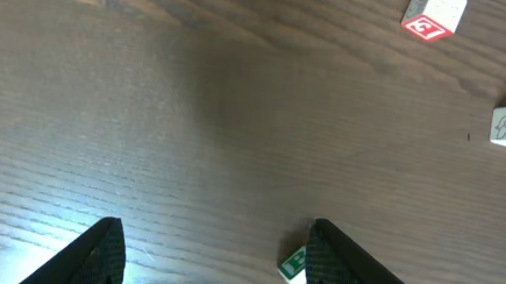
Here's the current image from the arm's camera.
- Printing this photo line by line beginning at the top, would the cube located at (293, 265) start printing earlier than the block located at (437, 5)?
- No.
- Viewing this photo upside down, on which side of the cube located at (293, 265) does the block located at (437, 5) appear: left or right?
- Left.
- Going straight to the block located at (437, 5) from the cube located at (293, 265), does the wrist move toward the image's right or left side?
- Right.
